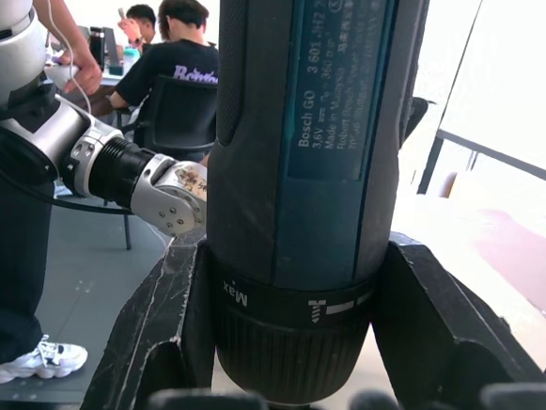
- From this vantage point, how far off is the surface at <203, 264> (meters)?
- about 0.076 m
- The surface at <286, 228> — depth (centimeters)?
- about 6.5 cm
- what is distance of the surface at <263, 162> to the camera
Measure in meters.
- about 0.063 m
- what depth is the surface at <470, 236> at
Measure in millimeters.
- about 555 mm
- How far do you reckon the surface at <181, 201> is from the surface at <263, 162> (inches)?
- about 8.7 in
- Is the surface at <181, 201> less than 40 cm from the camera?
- yes
